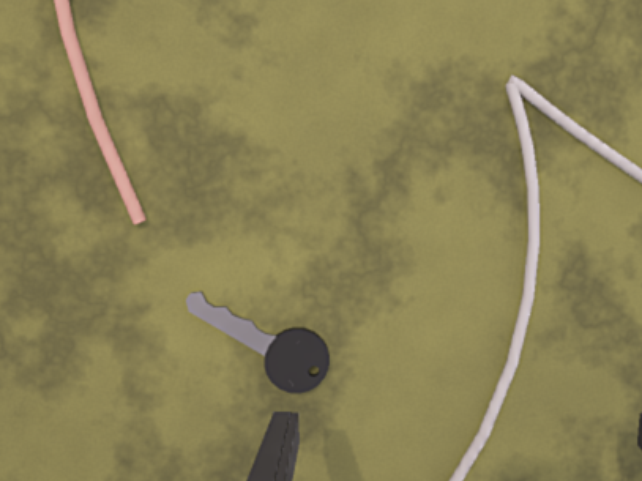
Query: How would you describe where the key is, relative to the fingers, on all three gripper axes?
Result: Left: 6.1 cm; up: 0.4 cm; forward: 4.4 cm.
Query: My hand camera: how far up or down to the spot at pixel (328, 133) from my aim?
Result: Up: 8.0 cm.
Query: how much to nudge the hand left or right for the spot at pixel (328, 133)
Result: Left: 4.3 cm.
